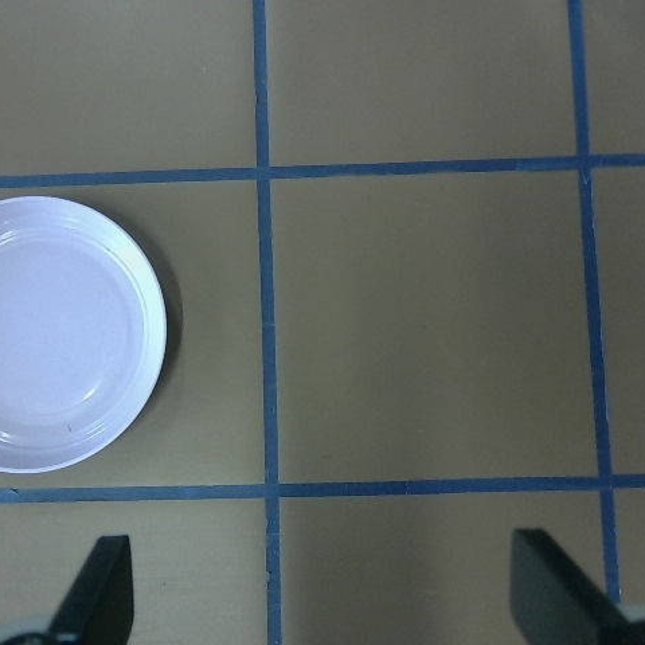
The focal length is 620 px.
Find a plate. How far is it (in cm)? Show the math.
Position in the image: (30, 332)
Endpoints: (29, 196), (29, 472)
Span in the image = 472 − 196 = 276 px
Real span ≈ 19.8 cm
Depth = focal length × real span / span in the image = 620 × 19.8 / 276 = 44.5 cm
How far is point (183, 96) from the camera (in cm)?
48.2
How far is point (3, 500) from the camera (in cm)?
45.5
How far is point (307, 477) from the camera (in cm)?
45.0
